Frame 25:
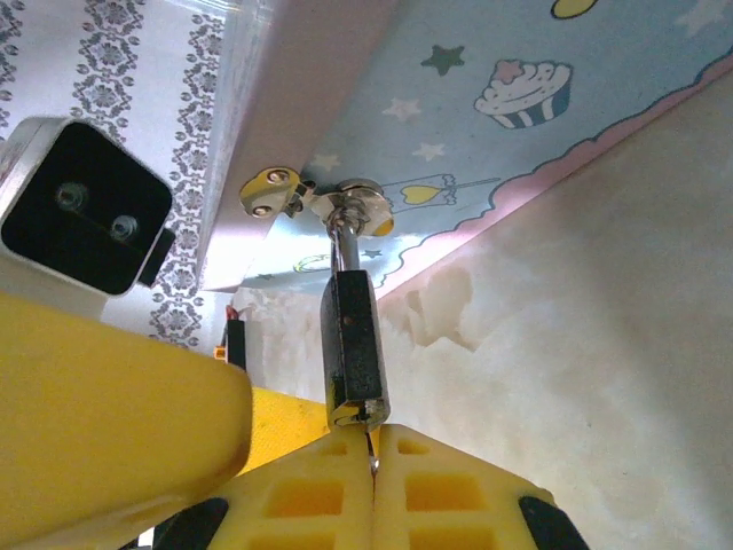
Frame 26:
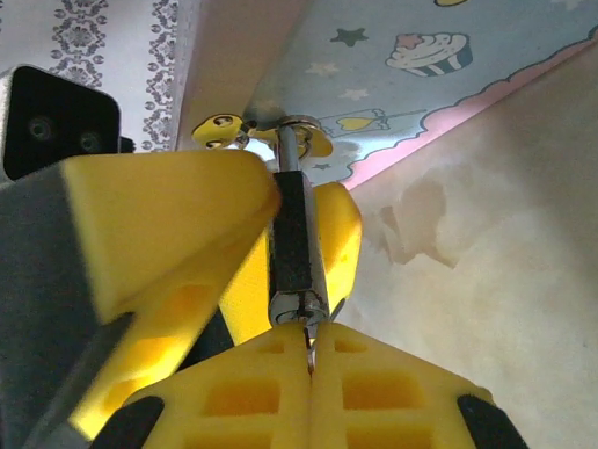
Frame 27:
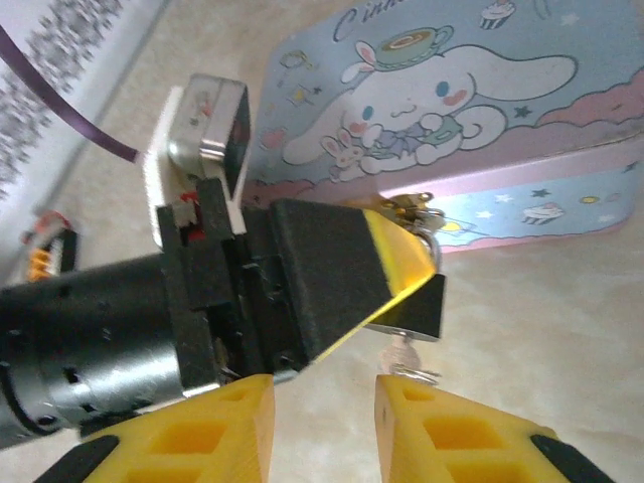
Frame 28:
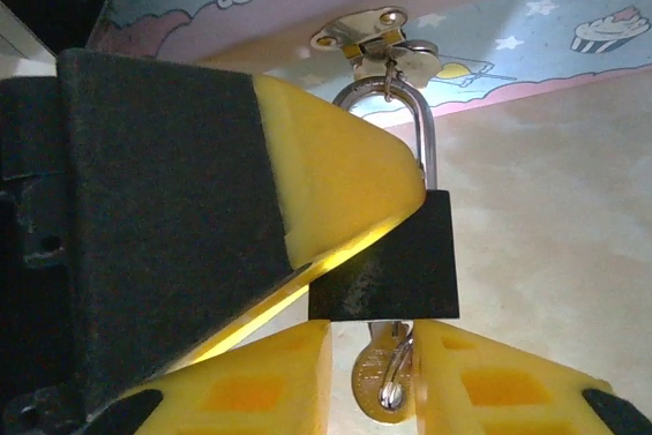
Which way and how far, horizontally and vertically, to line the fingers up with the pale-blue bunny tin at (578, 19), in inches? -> 1.8 inches to the right / 2.3 inches up
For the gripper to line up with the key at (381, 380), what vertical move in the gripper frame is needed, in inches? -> 0.5 inches down
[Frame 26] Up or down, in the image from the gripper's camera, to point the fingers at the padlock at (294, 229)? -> Up
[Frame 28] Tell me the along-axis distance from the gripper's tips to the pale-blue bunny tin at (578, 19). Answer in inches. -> About 1.5 inches
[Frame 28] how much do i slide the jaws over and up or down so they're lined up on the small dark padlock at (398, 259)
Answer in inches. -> 0.2 inches to the right / 0.6 inches up
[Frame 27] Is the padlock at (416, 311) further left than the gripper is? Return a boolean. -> False
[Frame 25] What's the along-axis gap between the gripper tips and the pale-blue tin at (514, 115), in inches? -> About 0.8 inches
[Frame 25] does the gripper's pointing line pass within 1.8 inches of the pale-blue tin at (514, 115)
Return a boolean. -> False
